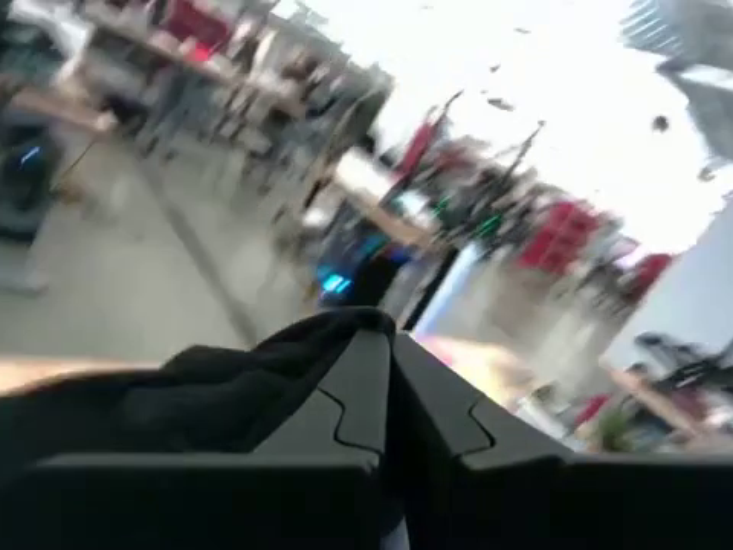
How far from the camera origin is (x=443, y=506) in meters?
0.063

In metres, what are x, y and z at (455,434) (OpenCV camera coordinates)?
(0.011, 0.020, 0.063)

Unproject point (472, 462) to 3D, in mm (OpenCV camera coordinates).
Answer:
(12, 21, 55)

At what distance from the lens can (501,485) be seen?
4.6 cm

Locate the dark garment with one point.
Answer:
(300,368)

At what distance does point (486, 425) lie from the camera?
6.5 centimetres

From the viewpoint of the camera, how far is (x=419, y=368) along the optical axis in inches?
3.23

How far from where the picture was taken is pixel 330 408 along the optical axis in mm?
68

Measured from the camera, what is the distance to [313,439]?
0.060m

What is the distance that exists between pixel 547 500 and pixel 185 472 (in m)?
0.027

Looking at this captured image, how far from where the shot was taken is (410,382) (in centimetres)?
7.8

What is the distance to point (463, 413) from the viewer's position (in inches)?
2.67

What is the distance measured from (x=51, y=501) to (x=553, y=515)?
0.123 ft
